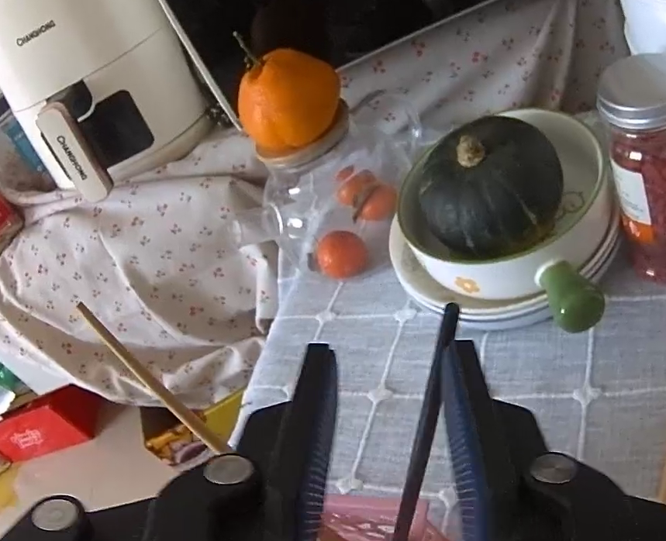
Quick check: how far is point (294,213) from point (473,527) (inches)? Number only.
16.0
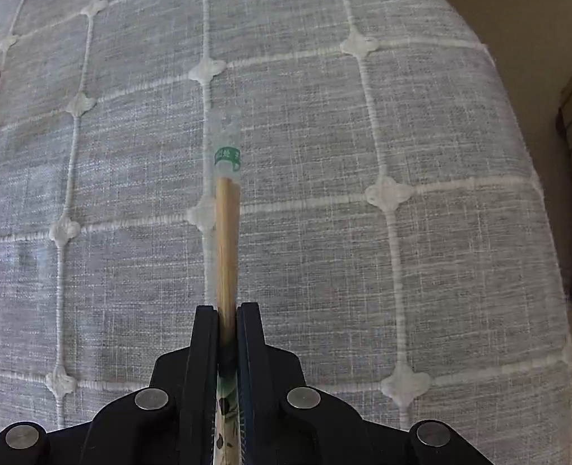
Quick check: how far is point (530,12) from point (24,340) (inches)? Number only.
29.5
